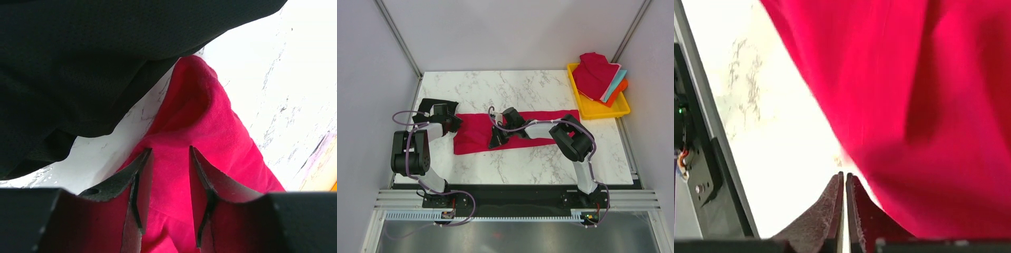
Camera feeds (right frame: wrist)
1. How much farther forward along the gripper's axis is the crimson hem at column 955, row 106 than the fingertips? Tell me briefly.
0.009 meters from the fingertips.
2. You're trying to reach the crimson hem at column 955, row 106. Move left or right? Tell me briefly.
My answer: right.
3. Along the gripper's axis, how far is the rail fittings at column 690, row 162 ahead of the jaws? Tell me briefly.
Roughly 0.139 meters ahead of the tips.
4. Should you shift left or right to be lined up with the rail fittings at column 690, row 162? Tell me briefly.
For the rail fittings at column 690, row 162, it's left.
